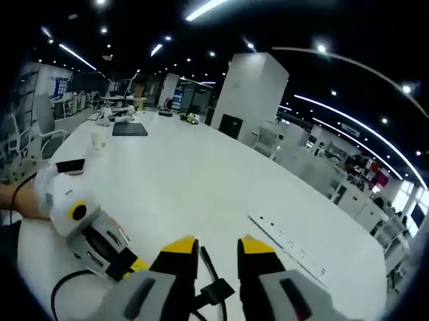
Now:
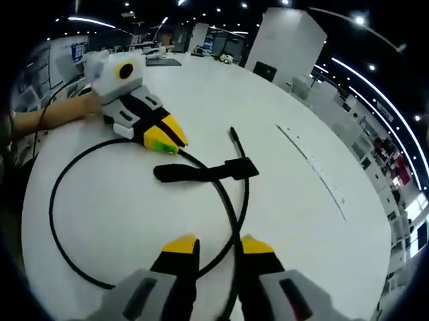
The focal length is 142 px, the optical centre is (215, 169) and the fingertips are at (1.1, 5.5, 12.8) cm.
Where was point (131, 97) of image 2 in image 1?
[93, 230]
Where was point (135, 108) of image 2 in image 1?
[101, 248]
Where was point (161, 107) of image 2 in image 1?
[126, 248]
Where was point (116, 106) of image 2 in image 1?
[82, 245]
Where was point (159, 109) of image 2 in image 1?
[124, 251]
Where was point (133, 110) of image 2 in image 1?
[100, 251]
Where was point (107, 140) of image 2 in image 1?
[81, 269]
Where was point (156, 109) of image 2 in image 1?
[122, 251]
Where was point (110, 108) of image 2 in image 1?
[75, 246]
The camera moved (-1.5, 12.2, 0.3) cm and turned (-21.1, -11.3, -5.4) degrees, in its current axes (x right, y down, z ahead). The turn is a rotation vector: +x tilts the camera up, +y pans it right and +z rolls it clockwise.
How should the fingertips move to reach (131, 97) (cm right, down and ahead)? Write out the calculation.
In image 1: (93, 230)
Lens distortion: too large to triangulate
Depth by eye ≈ 16.2 cm
Right of the camera ≈ -12.6 cm
Down from the camera ≈ -10.9 cm
From the fingertips = (right, down, depth) - fingertips = (-12.6, -10.9, 16.2) - (1.1, 5.5, 12.8) = (-13.7, -16.4, 3.4) cm
Between the fingers? no
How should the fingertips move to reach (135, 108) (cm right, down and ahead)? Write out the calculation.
In image 1: (101, 248)
Lens distortion: too large to triangulate
Depth by eye ≈ 16.2 cm
Right of the camera ≈ -11.3 cm
Down from the camera ≈ -8.7 cm
From the fingertips = (right, down, depth) - fingertips = (-11.3, -8.7, 16.2) - (1.1, 5.5, 12.8) = (-12.4, -14.2, 3.4) cm
Between the fingers? no
